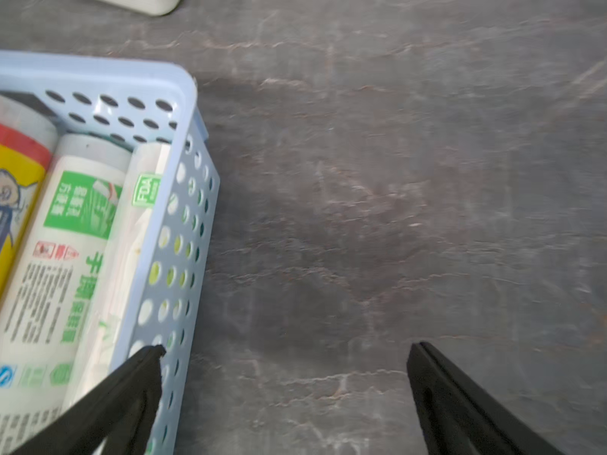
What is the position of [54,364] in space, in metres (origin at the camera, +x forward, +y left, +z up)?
(0.121, 0.128, -0.066)

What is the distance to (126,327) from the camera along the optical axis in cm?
9.2

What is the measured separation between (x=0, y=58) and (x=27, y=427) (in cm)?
17.2

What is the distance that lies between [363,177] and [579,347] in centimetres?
16.7

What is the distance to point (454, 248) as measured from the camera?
0.187 meters

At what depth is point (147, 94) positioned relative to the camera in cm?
12.1

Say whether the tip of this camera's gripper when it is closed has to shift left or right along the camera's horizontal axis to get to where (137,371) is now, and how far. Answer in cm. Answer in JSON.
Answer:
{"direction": "left", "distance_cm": 4.5}

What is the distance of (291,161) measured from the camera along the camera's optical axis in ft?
0.647

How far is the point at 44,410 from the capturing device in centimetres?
11.7

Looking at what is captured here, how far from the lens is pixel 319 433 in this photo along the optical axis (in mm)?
152

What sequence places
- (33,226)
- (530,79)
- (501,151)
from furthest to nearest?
(530,79) > (501,151) > (33,226)

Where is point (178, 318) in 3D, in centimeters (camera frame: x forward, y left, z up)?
(13.6, 6.9, -4.7)

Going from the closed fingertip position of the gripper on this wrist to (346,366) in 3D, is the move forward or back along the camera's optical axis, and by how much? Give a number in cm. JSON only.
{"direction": "forward", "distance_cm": 6.6}

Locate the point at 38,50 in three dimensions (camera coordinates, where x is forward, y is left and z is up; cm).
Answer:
(21.6, 25.1, 15.6)

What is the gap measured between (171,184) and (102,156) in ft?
0.267

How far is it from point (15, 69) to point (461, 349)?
0.290 m

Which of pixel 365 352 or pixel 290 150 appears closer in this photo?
pixel 365 352

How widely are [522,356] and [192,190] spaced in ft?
0.728

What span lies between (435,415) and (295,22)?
28.6 cm

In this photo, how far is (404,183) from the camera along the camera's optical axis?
0.198 m

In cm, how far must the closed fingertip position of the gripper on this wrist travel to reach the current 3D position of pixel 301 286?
7.8

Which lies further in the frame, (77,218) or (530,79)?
(530,79)

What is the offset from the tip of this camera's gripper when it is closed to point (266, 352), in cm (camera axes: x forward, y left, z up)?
(6.5, 1.7, -2.5)

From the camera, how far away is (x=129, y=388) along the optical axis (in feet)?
0.240

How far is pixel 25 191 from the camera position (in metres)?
0.131

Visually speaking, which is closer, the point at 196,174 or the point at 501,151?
the point at 196,174

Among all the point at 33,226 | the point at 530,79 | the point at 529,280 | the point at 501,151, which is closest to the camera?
the point at 33,226
